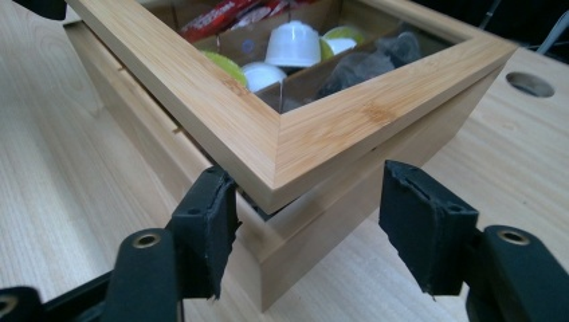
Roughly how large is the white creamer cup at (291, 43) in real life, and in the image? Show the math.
Physical span ~ 3.9 cm
Edge pixels: (269, 43), (318, 43)
Apparent span = 318 - 269 = 49 px
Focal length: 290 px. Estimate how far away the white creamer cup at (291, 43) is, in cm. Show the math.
Depth = focal length * physical span / apparent span = 290 * 3.9 / 49 = 23.1 cm
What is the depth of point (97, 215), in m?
0.193
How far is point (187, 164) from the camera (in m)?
0.120
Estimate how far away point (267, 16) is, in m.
0.241
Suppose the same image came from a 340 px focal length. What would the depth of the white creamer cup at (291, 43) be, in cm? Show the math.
Depth = focal length * physical span / apparent span = 340 * 3.9 / 49 = 27.1 cm
